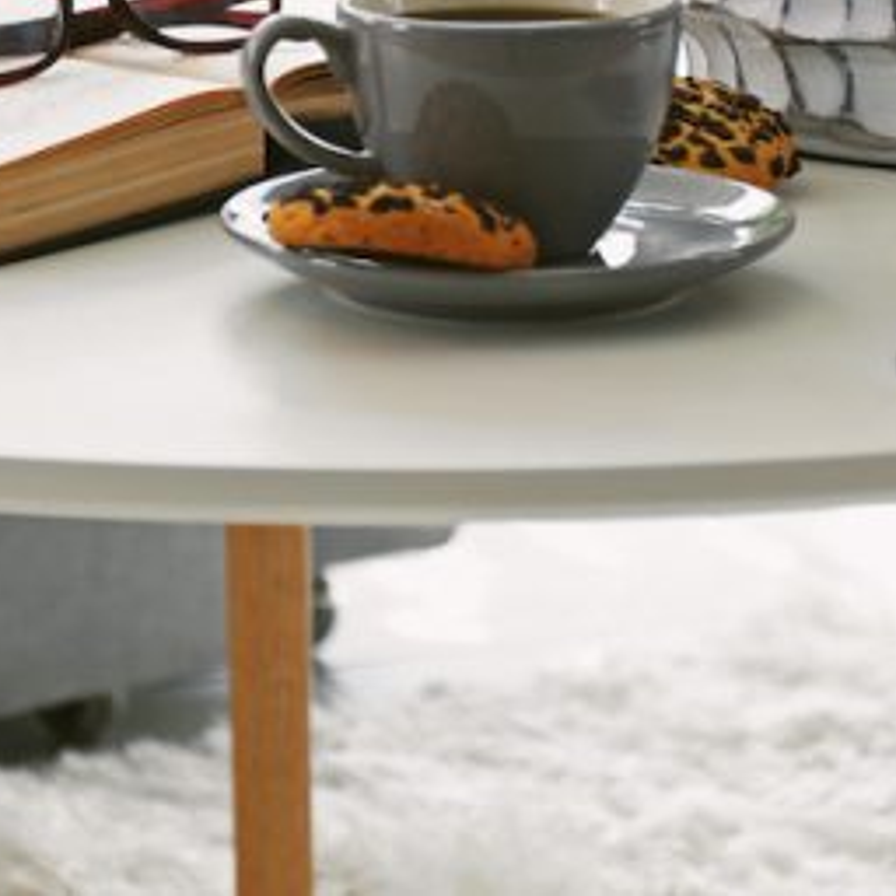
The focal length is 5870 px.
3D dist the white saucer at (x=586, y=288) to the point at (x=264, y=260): 0.1 metres.
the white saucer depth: 1.4 metres.
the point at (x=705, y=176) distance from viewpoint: 1.5 metres.
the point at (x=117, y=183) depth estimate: 1.5 metres.
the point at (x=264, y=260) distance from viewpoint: 1.5 metres.
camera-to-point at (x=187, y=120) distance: 1.6 metres.
